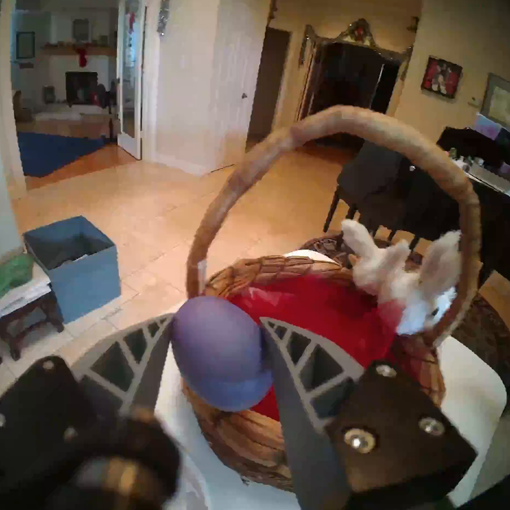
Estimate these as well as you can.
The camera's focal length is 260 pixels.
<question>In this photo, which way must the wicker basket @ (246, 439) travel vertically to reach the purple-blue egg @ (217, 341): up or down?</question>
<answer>Up.</answer>
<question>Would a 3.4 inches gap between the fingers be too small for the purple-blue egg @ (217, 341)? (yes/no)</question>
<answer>No.</answer>
